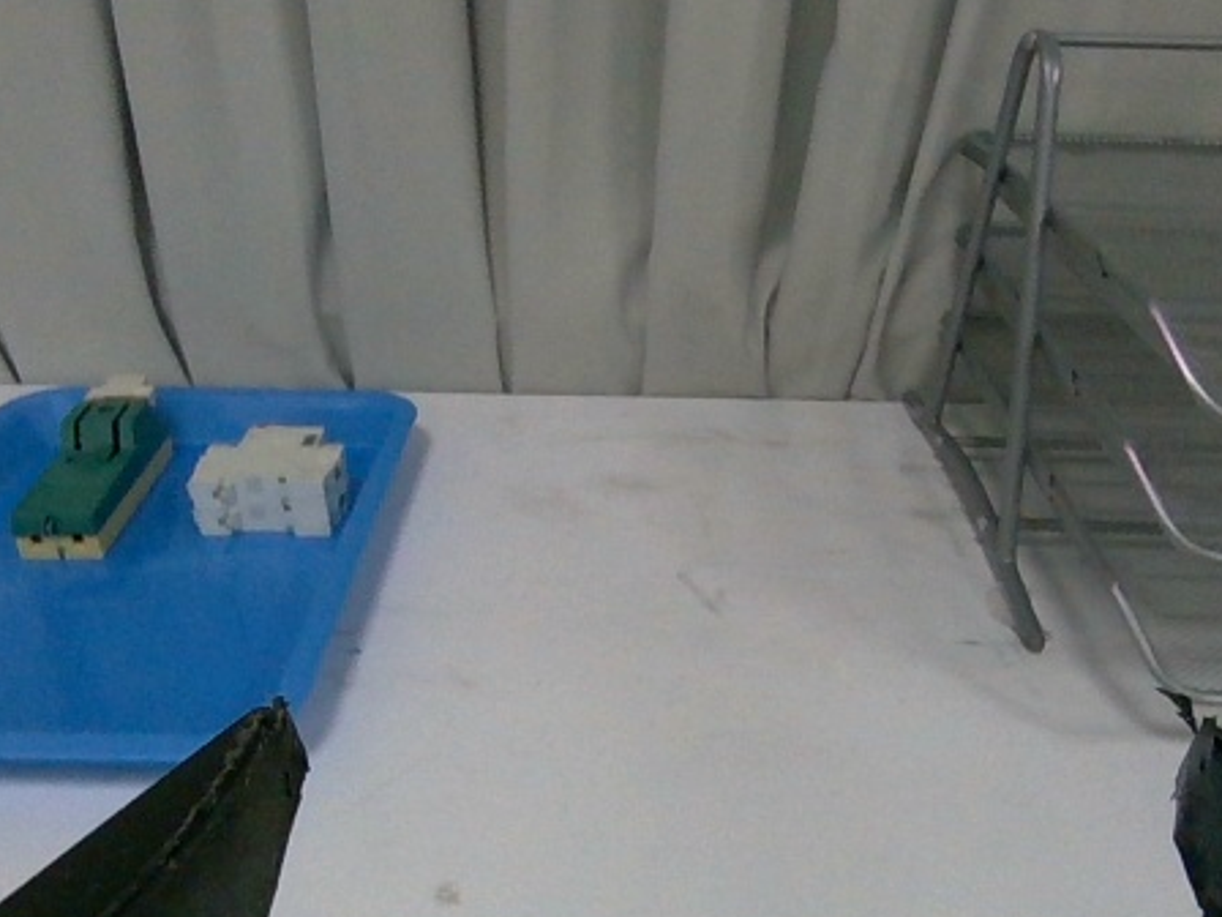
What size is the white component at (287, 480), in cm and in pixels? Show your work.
Real size ≈ 8.3 cm
Edges: (189, 480), (347, 480)
Size in the image = 347 − 189 = 158 px
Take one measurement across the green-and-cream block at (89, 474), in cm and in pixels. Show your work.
Real size ≈ 5.2 cm
Edges: (61, 456), (139, 506)
Size in the image = √((139 − 61)² + (506 − 456)²) = 93 px
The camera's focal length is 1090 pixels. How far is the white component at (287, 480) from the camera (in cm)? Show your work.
Distance = focal length × real size / size in the image = 1090 × 8.3 / 158 = 57.3 cm
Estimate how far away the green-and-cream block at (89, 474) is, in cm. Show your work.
Distance = focal length × real size / size in the image = 1090 × 5.2 / 93 = 60.9 cm
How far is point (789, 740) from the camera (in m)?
0.475
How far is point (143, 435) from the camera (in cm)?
62.9
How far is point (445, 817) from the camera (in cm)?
43.3
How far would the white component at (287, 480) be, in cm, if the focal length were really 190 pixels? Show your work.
Distance = focal length × real size / size in the image = 190 × 8.3 / 158 = 10.0 cm
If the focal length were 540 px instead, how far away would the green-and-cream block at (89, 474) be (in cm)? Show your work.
Distance = focal length × real size / size in the image = 540 × 5.2 / 93 = 30.2 cm
